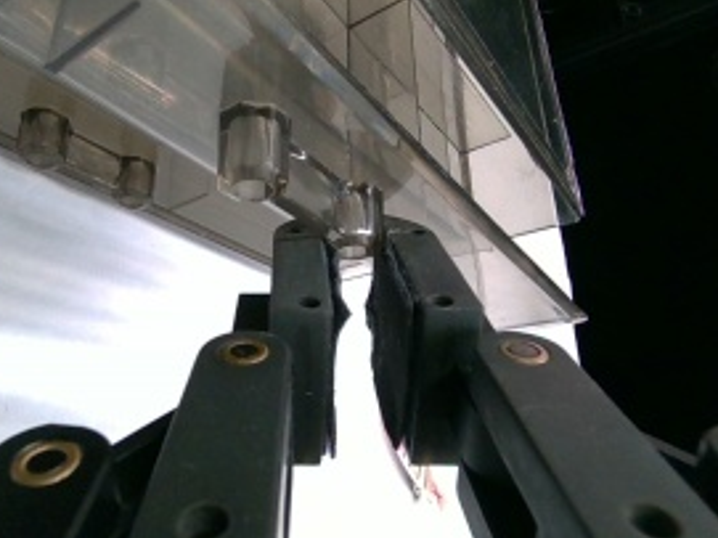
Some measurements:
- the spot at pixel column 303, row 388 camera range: 8.0 centimetres
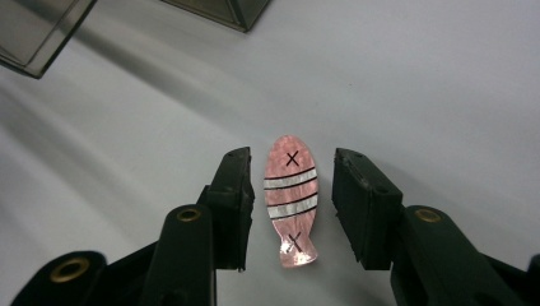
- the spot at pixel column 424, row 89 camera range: 12.3 centimetres
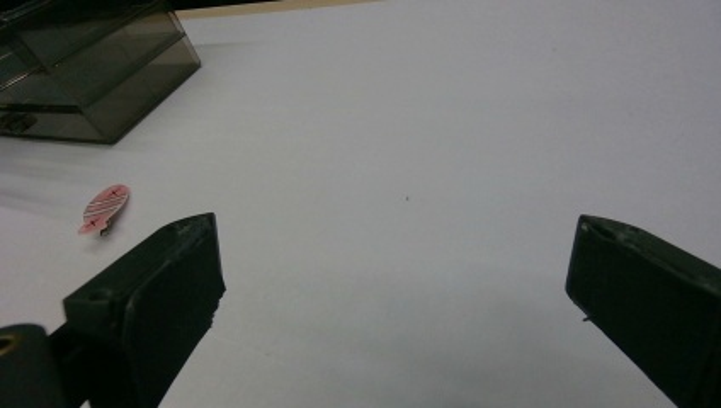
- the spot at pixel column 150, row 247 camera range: 7.1 centimetres
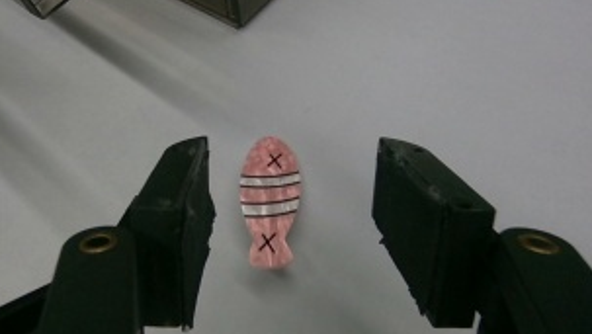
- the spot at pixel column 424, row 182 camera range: 7.4 centimetres
